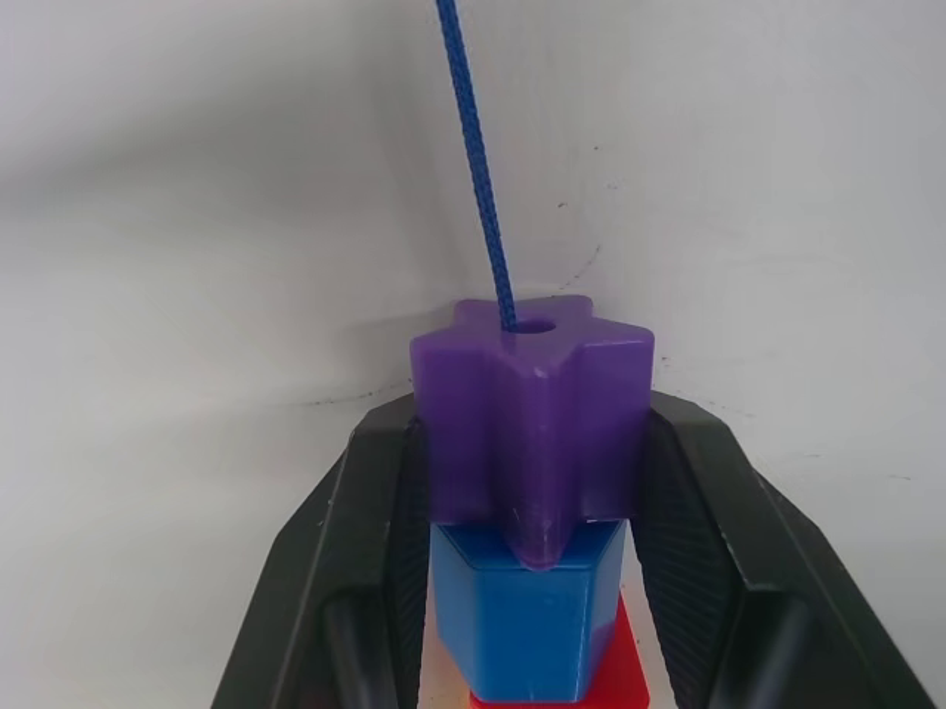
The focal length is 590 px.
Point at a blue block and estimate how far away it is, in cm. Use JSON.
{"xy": [523, 621], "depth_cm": 9.1}
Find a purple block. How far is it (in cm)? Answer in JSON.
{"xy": [534, 415], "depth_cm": 7.3}
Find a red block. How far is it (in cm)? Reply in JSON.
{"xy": [630, 672], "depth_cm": 10.4}
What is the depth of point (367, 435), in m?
0.075
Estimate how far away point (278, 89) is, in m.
0.085
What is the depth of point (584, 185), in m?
0.090
